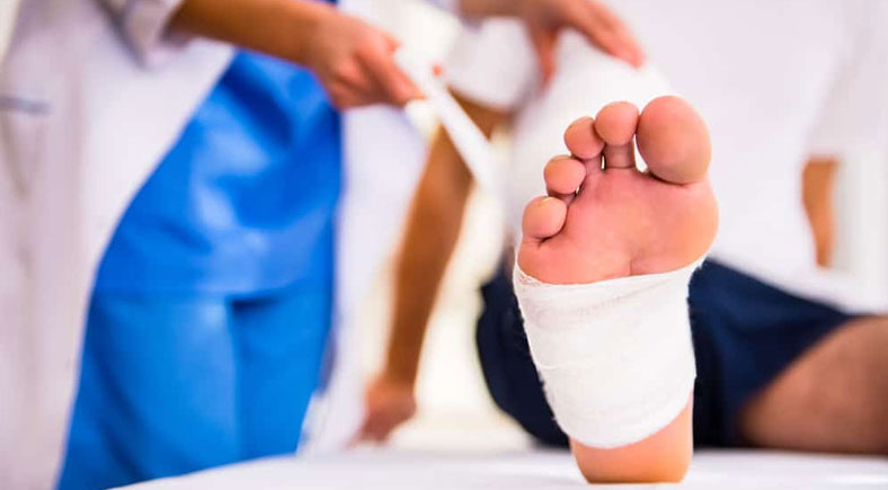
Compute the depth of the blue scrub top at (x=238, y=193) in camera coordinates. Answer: Roughly 77.0in from the viewpoint.
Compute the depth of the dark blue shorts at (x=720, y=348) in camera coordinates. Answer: Roughly 73.3in from the viewpoint.
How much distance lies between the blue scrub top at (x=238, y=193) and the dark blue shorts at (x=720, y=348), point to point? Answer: roughly 25.5in
